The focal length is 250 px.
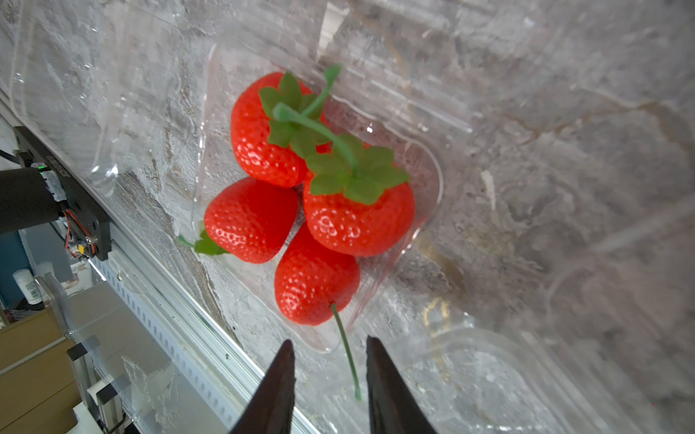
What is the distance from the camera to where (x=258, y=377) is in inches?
8.23

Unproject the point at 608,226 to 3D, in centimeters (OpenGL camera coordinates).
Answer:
(8.1, -0.3, -8.2)

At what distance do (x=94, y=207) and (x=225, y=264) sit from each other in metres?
0.195

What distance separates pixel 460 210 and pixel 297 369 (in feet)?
0.509

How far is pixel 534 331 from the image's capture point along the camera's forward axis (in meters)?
0.100

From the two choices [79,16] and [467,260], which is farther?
[79,16]

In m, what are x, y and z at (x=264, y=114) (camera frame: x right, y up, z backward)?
(-0.028, 0.032, -0.081)

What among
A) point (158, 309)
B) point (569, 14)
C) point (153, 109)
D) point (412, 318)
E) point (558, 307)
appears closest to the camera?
point (569, 14)

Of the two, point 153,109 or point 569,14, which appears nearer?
point 569,14

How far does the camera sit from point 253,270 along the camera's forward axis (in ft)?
0.544

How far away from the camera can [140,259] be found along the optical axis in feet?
0.803

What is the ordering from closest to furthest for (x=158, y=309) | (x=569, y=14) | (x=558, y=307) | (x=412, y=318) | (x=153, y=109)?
(x=569, y=14) → (x=558, y=307) → (x=412, y=318) → (x=153, y=109) → (x=158, y=309)

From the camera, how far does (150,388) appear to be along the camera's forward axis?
0.366 metres

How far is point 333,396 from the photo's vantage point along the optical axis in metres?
0.170

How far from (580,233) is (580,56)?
50 mm

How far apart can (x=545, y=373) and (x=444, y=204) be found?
0.075 m

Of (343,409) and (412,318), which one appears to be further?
(343,409)

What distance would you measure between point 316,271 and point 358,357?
2.95 inches

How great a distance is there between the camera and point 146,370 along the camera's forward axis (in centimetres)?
34.6

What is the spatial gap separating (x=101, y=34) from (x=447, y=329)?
28.3 cm

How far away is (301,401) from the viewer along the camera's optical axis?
0.065 m

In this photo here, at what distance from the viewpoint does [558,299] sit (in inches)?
3.68

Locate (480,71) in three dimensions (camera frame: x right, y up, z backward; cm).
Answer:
(4.3, 4.5, -8.2)
